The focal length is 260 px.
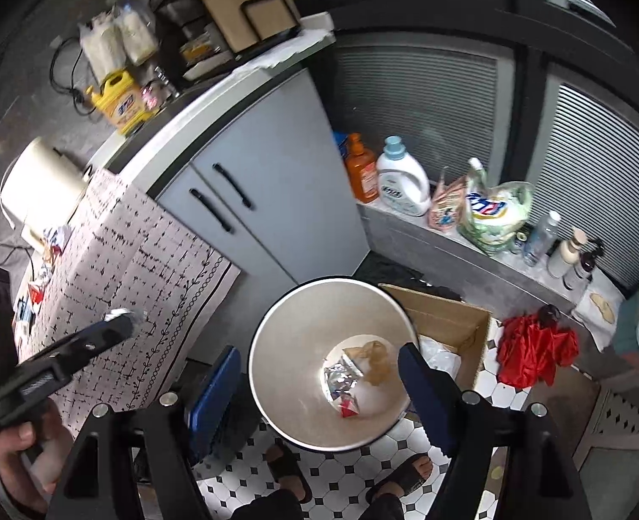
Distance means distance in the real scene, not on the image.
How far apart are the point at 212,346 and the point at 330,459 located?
25.75 inches

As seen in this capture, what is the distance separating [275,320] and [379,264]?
2.455ft

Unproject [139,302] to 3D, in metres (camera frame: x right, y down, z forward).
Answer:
(-0.312, 0.068, 0.369)

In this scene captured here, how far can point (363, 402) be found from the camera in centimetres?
45.5

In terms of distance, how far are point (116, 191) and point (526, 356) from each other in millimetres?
1064

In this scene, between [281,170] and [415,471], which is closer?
[281,170]

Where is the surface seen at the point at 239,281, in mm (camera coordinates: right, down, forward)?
(-184, 48, 584)

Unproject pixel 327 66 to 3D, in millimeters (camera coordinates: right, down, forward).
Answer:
(24, -537, 576)

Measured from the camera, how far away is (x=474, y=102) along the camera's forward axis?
425 mm

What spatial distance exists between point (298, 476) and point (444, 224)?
1.032 m

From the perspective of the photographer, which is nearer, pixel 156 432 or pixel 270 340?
pixel 156 432

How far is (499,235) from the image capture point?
0.538 metres

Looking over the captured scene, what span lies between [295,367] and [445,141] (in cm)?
64.4

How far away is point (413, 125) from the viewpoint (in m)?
0.600

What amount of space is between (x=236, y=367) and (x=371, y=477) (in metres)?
0.983

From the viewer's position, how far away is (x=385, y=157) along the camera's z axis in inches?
25.41

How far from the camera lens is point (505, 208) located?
489mm

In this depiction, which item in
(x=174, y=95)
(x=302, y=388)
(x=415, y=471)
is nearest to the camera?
(x=302, y=388)

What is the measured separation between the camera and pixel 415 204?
2.320 feet

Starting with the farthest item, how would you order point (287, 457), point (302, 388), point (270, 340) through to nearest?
point (287, 457), point (302, 388), point (270, 340)

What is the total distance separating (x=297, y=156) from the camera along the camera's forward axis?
1.846 feet

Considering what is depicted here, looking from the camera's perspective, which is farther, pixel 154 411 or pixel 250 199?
pixel 250 199

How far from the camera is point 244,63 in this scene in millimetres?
415
